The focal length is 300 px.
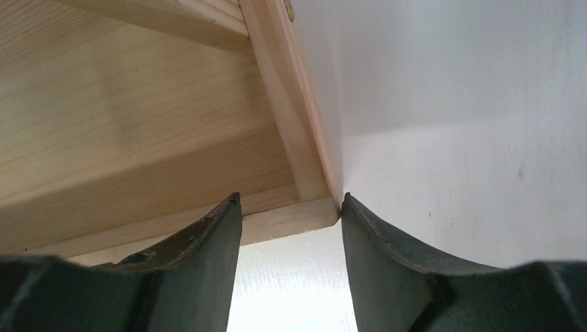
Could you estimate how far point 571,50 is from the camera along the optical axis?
149mm

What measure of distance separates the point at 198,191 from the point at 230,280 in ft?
0.319

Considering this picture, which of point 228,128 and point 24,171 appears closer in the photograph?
point 228,128

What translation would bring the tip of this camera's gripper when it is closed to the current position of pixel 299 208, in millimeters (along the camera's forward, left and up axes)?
(2, -3, -5)

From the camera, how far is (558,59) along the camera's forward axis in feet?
0.495

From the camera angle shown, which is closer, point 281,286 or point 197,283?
point 197,283

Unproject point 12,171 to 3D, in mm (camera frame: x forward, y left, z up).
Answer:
(227, 218, -4)

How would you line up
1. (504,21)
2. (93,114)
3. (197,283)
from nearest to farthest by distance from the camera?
(197,283) < (504,21) < (93,114)

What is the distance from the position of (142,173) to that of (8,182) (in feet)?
0.399

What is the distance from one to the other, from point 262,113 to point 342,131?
49mm

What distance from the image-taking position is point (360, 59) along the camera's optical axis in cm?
16.7

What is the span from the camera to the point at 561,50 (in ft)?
0.492

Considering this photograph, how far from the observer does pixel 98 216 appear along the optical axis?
0.220 meters

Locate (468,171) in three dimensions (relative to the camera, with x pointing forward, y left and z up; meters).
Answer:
(0.170, -0.099, -0.003)

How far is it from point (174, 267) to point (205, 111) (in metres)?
0.137

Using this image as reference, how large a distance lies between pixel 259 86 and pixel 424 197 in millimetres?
118

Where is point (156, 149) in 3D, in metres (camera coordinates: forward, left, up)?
(0.199, 0.094, 0.011)

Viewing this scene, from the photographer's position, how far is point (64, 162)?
0.216m

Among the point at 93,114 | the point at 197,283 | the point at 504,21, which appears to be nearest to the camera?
the point at 197,283

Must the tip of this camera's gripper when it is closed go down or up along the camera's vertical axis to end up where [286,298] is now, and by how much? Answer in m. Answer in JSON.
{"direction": "down", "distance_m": 0.077}

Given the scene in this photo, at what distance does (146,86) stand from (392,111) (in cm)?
15.4

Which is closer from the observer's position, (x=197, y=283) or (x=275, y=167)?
(x=197, y=283)

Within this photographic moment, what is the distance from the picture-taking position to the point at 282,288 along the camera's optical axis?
209 millimetres

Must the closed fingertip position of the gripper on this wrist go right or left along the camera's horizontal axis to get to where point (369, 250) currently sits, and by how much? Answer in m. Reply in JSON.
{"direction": "right", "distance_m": 0.025}

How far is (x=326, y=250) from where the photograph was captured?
0.645 feet

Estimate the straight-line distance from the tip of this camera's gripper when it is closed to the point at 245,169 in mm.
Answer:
51

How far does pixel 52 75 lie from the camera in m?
0.201
